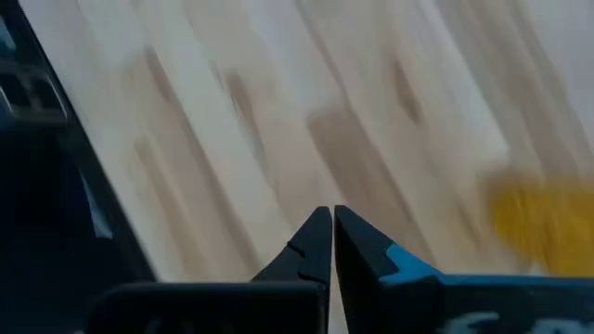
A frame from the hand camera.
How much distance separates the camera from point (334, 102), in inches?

It's 9.7 inches away.

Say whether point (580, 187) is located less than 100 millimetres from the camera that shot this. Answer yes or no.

No.

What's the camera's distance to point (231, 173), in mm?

It's 262 millimetres away.

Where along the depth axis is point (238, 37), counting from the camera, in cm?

Somewhere near 25.4 centimetres.

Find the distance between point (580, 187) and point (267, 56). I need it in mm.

It's about 266 millimetres.

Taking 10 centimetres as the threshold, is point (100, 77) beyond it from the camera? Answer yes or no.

Yes.

